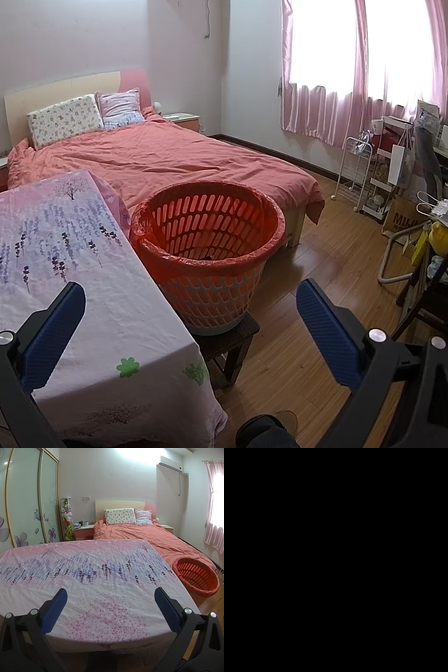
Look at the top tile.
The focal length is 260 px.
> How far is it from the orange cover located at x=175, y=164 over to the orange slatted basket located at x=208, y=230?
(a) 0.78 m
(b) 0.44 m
(a) 0.78 m
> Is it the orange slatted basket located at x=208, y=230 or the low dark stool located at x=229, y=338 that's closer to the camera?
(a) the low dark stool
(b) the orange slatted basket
(a) the low dark stool
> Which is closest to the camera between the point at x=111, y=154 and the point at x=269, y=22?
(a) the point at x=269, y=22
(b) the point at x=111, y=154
(b) the point at x=111, y=154
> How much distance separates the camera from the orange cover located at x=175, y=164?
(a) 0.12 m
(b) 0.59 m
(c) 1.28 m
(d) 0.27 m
(c) 1.28 m
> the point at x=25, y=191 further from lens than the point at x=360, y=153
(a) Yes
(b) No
(b) No
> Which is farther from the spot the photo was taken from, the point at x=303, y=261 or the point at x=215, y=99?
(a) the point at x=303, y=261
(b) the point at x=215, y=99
(b) the point at x=215, y=99
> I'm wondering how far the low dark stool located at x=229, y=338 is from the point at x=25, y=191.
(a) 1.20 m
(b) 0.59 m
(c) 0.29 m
(b) 0.59 m
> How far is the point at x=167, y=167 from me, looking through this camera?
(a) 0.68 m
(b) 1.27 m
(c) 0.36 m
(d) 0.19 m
(b) 1.27 m
